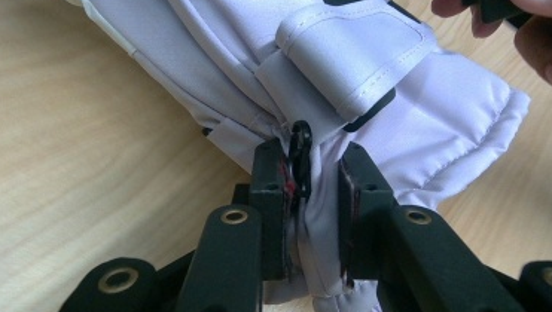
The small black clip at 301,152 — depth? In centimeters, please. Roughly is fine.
Looks like 9 centimeters.
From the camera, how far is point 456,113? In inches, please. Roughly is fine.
Its depth is about 5 inches.
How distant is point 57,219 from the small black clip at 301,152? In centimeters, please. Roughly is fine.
Best guess: 11 centimeters.
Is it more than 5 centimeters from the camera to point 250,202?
yes
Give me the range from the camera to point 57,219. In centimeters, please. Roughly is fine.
Close to 13 centimeters.
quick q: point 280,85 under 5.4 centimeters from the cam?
no
